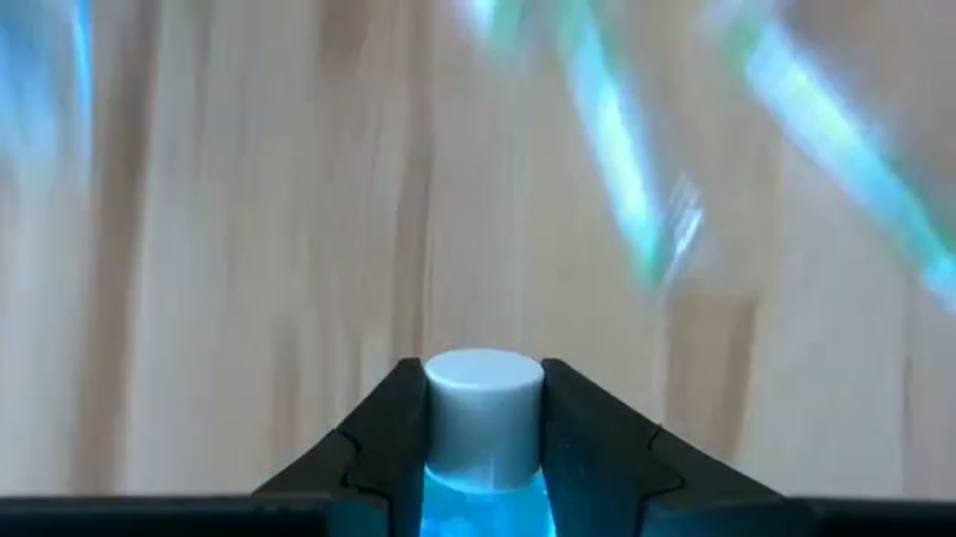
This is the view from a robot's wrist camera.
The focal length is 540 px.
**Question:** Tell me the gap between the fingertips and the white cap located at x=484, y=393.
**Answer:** Roughly 23 millimeters.

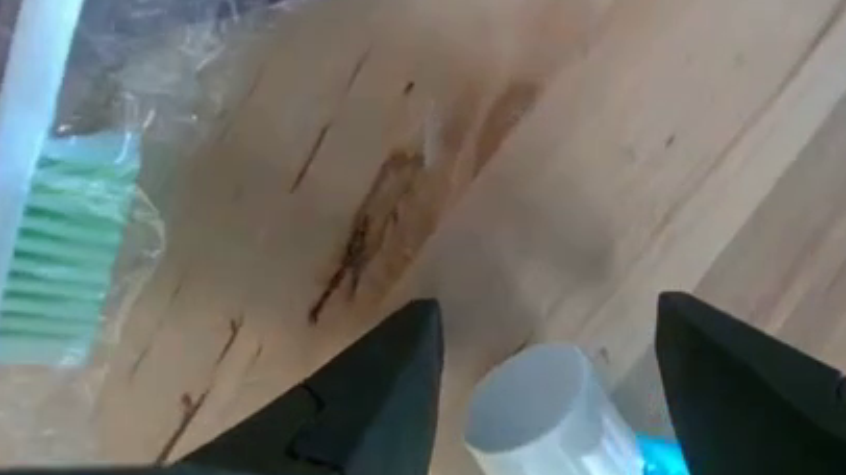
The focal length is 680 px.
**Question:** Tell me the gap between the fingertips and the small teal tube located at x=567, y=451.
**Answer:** Roughly 22 millimeters.

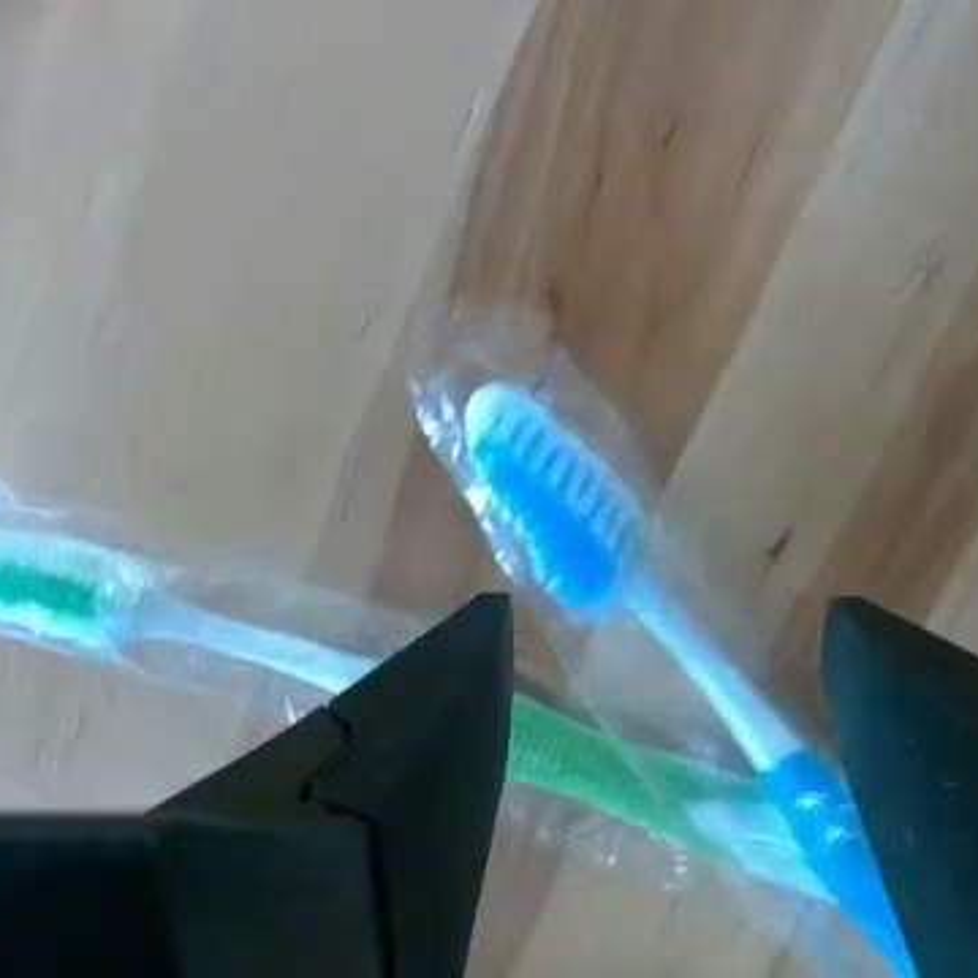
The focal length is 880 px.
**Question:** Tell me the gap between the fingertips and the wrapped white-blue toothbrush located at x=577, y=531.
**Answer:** Roughly 23 millimeters.

